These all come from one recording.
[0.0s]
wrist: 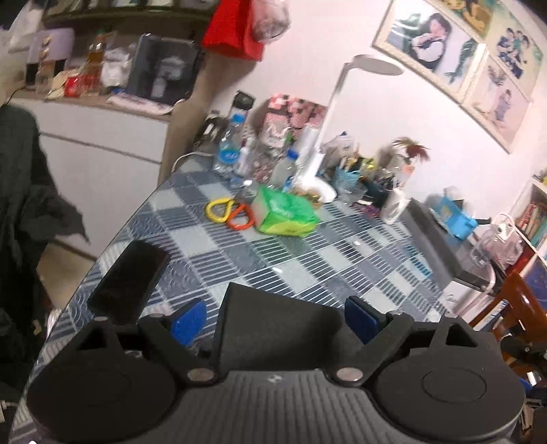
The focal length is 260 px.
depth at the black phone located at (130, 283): 328 mm
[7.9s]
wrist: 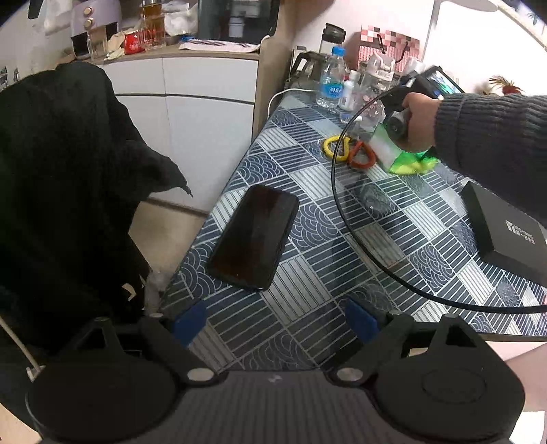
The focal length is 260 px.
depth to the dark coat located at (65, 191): 224 mm
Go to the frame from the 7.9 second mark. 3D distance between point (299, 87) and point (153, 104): 507 mm
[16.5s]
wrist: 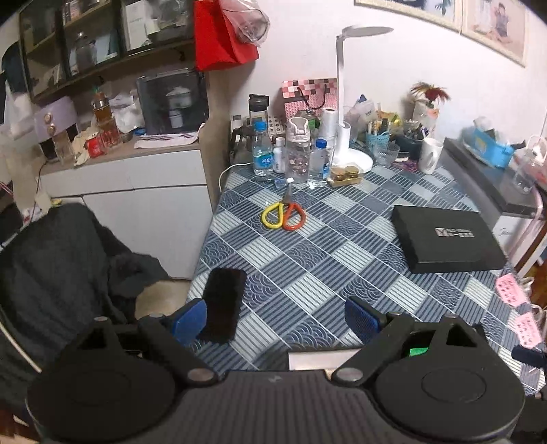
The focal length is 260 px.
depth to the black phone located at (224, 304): 463 mm
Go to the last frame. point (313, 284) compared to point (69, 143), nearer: point (313, 284)
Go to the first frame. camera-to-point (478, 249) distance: 824 mm
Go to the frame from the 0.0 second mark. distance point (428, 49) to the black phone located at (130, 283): 1334 mm
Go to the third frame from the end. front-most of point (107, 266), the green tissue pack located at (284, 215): point (107, 266)
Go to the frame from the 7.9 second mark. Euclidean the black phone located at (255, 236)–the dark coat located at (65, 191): 251 mm
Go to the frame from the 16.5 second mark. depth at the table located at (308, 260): 548 mm
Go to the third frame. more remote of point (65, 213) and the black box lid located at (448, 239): the black box lid located at (448, 239)
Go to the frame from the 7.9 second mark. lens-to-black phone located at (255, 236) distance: 325 mm
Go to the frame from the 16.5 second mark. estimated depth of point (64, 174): 802 mm
